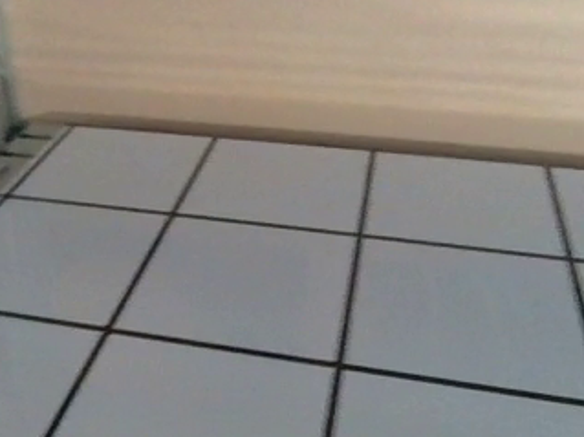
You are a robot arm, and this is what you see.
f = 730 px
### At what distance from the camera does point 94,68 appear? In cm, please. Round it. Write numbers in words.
Fifty centimetres.

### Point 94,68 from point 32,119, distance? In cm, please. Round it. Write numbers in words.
Six centimetres.

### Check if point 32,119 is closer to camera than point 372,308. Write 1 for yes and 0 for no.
0

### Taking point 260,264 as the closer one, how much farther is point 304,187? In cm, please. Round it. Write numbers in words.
Seven centimetres.

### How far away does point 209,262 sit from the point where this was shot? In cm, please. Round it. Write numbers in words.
Thirty-six centimetres.

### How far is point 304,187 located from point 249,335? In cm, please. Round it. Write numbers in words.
Thirteen centimetres.

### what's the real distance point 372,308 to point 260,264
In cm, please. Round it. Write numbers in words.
Six centimetres.

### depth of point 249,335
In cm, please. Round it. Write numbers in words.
Thirty-one centimetres.

